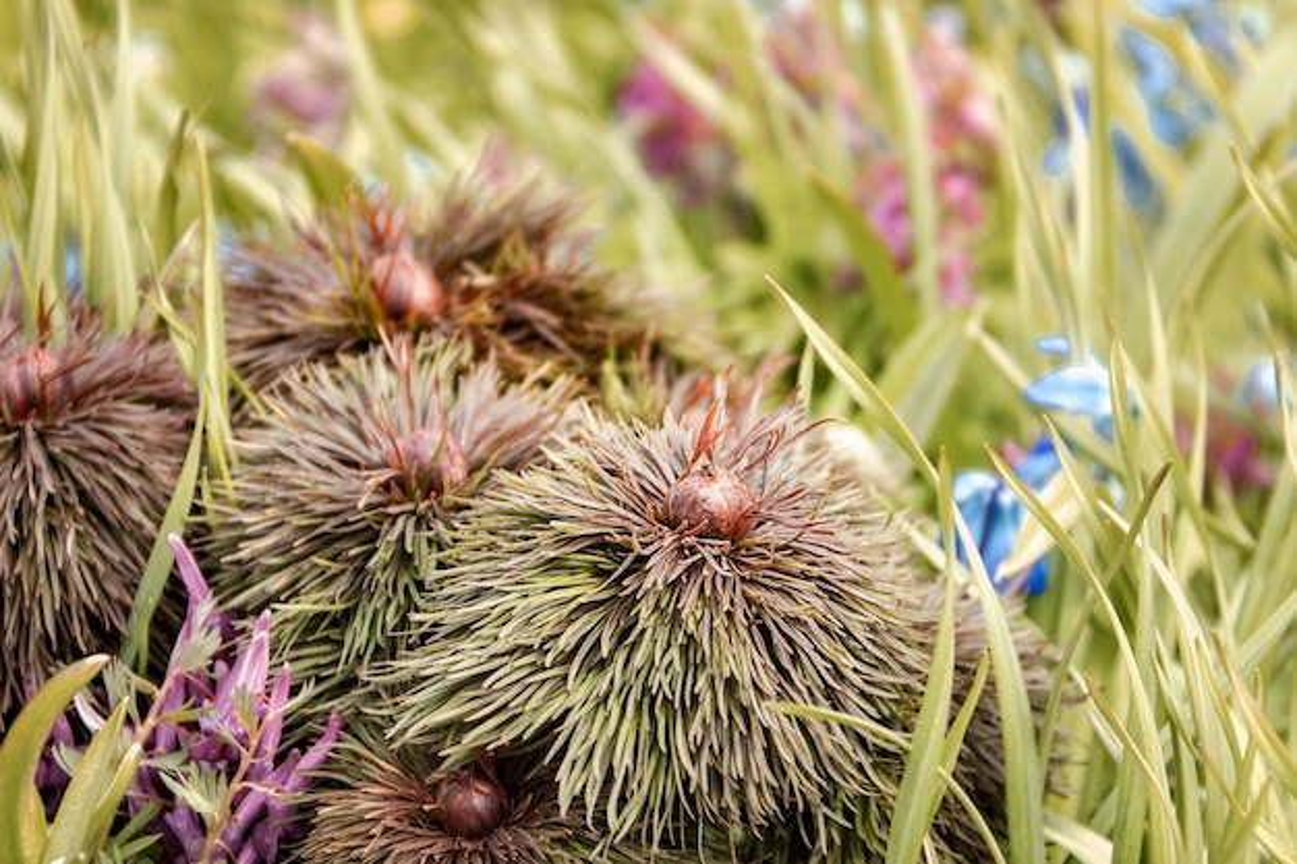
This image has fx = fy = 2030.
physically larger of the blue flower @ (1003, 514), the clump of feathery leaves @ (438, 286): clump of feathery leaves
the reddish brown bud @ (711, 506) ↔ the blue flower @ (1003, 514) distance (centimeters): 13.1
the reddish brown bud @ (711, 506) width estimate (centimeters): 1.6
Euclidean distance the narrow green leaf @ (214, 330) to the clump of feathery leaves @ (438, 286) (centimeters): 5.4
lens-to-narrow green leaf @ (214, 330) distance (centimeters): 43.8
